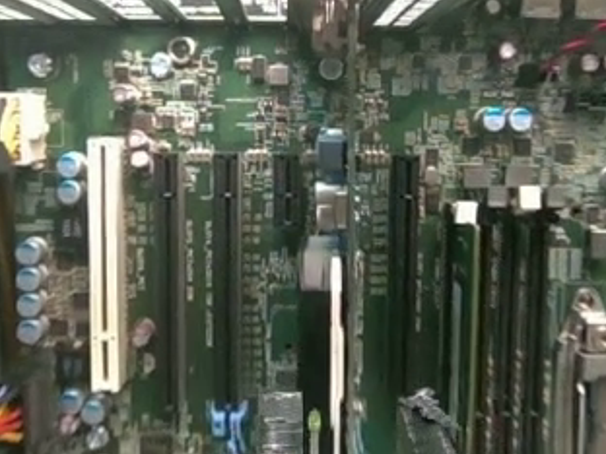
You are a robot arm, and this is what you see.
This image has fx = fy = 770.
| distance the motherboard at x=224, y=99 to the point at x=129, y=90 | 1.3 inches |
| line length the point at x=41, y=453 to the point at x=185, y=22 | 6.0 inches |
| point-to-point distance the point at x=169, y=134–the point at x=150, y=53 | 1.1 inches |
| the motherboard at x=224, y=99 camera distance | 10.4 inches |
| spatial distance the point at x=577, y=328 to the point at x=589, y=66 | 3.6 inches |
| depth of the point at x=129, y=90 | 10.2 inches |
